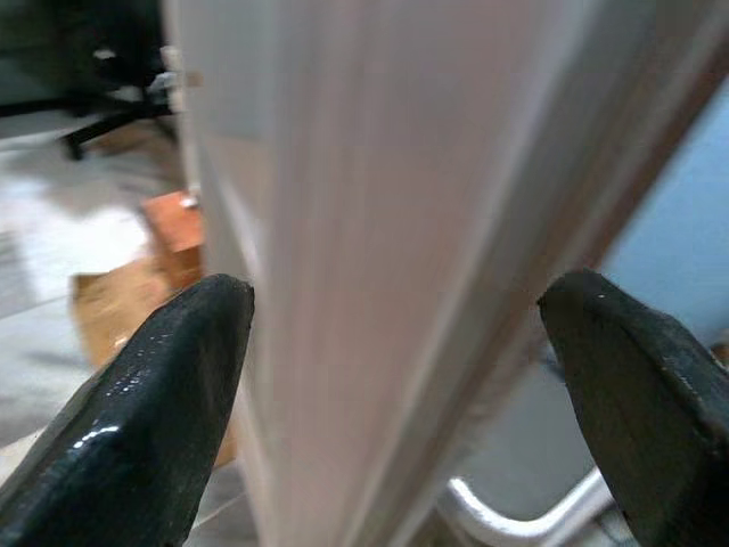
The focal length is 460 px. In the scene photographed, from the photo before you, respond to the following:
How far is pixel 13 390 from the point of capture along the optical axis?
2.911ft

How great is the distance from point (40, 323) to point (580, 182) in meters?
1.12

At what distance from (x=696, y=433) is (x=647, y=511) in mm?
20

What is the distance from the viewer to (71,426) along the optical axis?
2.22 inches

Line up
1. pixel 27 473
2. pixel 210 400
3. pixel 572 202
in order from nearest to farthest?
1. pixel 27 473
2. pixel 210 400
3. pixel 572 202

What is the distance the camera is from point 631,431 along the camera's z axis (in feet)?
0.24

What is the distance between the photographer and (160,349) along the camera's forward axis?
0.215ft

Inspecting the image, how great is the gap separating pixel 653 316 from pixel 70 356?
1.08 metres

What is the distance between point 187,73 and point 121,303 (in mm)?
736

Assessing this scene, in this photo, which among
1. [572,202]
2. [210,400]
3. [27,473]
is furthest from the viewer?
[572,202]

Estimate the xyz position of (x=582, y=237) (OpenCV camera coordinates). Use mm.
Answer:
(56, -8, 120)

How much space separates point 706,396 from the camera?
6.0 cm

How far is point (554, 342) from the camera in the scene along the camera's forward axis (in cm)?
10.0

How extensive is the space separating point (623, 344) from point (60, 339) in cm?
110.5

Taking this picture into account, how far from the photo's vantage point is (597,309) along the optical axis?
3.22 inches

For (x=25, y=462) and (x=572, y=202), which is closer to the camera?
(x=25, y=462)

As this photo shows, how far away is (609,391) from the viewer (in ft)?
0.25

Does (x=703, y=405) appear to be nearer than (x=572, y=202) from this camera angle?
Yes

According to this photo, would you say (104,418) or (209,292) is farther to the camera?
(209,292)

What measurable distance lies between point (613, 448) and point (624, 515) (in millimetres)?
11

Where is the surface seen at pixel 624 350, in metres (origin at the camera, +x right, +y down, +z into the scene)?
(0.041, 0.013, 0.073)

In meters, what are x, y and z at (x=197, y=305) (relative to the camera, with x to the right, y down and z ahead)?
(-0.029, 0.007, 0.077)

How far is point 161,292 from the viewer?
100.7cm
